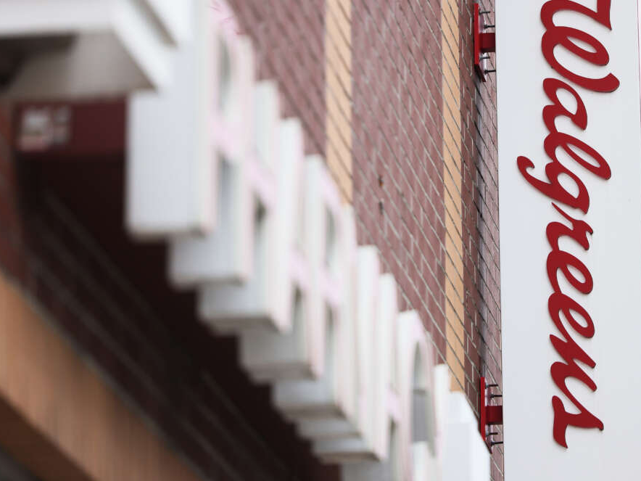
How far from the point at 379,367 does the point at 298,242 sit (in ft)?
5.31

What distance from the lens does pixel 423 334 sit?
12.2 m

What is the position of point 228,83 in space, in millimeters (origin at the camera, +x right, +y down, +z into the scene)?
(-222, -378, 8086)

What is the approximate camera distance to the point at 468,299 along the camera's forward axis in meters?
18.7

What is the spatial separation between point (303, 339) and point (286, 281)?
39cm

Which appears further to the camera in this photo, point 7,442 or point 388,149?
point 388,149

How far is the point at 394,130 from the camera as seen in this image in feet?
49.8

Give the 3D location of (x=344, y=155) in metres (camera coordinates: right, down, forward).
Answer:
(0.10, -0.33, 13.22)

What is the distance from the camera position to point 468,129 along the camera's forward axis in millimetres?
19587

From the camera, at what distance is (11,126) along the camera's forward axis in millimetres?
7697

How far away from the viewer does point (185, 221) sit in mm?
7233

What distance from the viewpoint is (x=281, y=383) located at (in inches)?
377

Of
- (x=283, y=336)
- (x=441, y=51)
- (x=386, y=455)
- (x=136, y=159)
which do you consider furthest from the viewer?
(x=441, y=51)

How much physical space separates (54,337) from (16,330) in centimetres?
37

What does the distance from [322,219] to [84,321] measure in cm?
143

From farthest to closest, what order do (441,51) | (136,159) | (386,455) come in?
(441,51) > (386,455) > (136,159)

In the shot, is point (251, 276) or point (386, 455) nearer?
point (251, 276)

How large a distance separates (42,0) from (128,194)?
27.0 inches

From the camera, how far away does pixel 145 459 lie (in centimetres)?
889

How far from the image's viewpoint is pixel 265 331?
8.62 metres

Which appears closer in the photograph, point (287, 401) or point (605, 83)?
point (287, 401)

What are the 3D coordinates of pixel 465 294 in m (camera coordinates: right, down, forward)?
(0.79, 0.30, 18.42)

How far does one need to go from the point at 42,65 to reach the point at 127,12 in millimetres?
425
